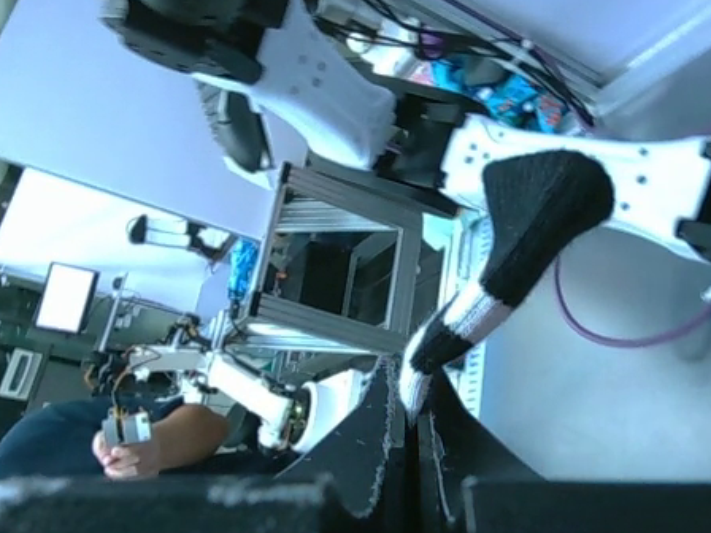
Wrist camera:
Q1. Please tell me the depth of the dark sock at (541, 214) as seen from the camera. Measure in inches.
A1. 3.7

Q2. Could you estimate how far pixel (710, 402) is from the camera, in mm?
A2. 437

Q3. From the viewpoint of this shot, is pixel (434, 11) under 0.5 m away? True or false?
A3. False.

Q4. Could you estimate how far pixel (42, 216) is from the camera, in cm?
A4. 282.5

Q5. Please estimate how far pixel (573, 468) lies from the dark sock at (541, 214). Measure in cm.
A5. 51.9

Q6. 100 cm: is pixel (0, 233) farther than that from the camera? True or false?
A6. True.

